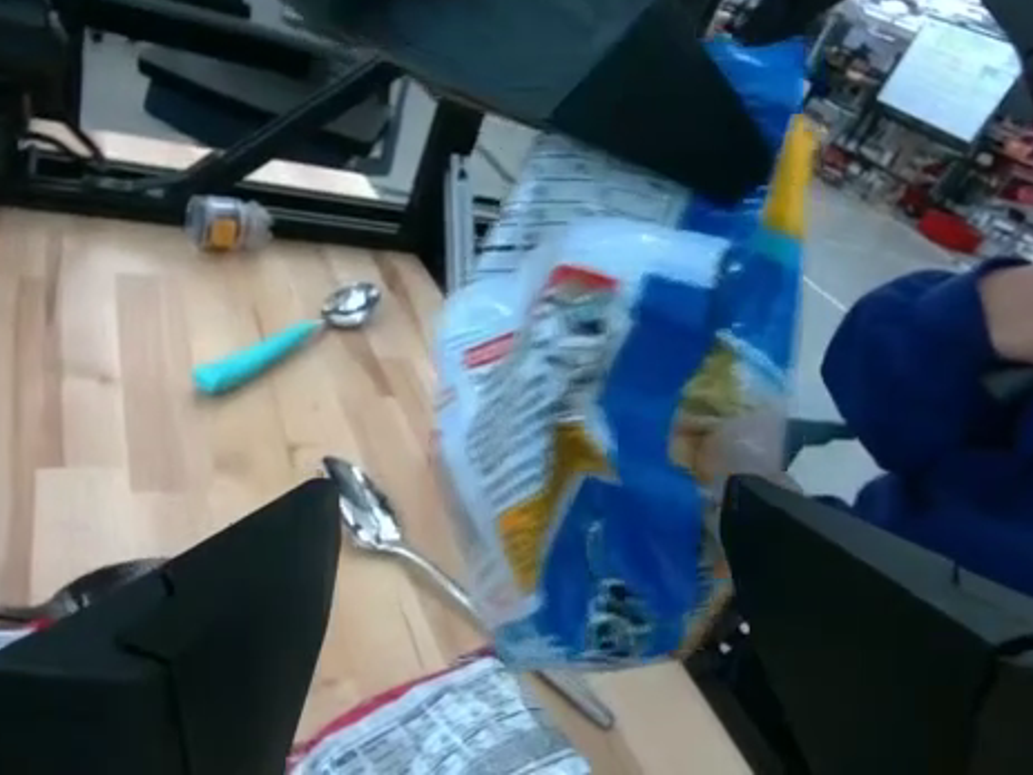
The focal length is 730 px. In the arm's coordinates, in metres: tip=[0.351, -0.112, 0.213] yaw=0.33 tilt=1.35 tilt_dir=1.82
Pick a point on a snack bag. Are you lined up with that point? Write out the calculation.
Snack bag: at (614, 338)
Going straight down, the gripper lands at: (533, 512)
Gap right in the image ≈ 0.006 m
Gap up in the image ≈ 0.019 m
Image right, in the arm's axes = (cos(yaw), sin(yaw)) = (cos(0.33), sin(0.33)) = (0.946, 0.324)
Image up, in the arm's axes = (-sin(yaw), cos(yaw)) = (-0.324, 0.946)
Move = gap right × image right + gap up × image up = 0.006 × (0.946, 0.324) + 0.019 × (-0.324, 0.946) = (0.000, 0.020) m
Goal = tip + move = (0.351, -0.112) + (0.000, 0.020) = (0.351, -0.092) m
Length of the move = √(0.000² + 0.020²) = 0.02000 m
Lined up (within 0.02 m)? 0.02000 ≥ 0.02, so no
